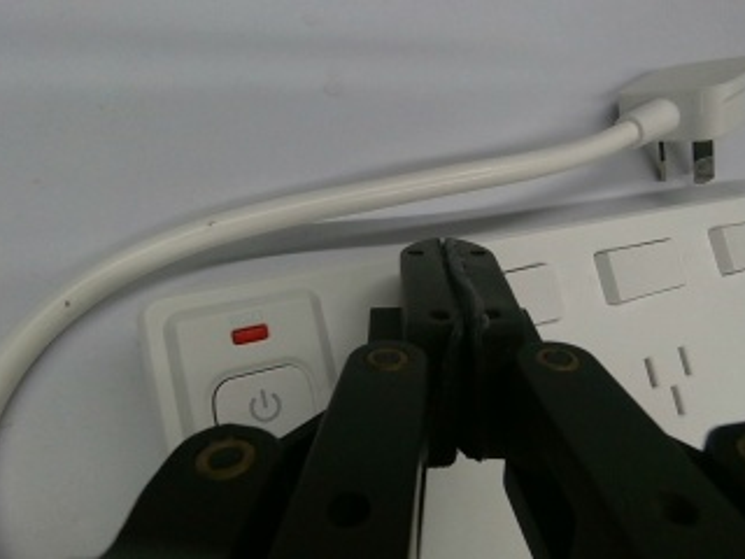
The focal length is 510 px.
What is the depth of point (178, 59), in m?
0.128
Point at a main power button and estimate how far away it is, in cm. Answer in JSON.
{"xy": [264, 399], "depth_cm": 9.5}
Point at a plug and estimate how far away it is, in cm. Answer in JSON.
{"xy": [713, 87], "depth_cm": 14.4}
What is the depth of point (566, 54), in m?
0.174
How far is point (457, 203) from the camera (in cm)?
14.9
